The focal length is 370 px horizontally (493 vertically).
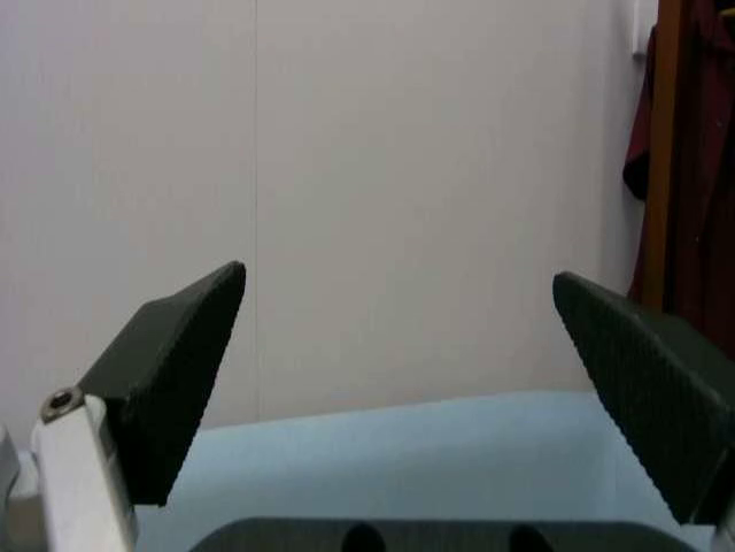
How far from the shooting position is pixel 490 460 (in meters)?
0.586

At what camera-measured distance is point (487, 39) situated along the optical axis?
66.2 cm

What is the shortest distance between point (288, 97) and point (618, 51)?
68.5 cm

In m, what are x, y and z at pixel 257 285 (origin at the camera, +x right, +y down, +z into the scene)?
(-0.167, 0.008, 0.587)

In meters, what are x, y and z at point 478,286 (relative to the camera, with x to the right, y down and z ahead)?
(0.215, 0.012, 0.698)

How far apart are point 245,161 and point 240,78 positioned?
0.091 metres

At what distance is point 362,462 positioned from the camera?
54.8cm

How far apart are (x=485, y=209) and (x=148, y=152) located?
557 mm

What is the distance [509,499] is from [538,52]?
60.2cm

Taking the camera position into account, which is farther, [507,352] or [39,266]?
[507,352]

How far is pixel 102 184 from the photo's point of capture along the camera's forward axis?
0.511 metres

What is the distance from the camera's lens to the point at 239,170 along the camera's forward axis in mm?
563

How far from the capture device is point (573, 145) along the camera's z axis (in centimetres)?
73.7

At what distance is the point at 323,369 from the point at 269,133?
0.979ft

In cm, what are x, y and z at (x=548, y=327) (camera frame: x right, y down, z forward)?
(37.2, 7.3, 74.6)

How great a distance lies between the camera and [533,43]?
2.272 ft

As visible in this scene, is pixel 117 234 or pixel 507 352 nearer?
pixel 117 234

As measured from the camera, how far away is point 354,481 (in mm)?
536

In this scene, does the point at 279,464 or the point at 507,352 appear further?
the point at 507,352

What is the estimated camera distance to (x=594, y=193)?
0.760m

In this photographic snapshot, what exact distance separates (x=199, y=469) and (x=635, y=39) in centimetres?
100.6
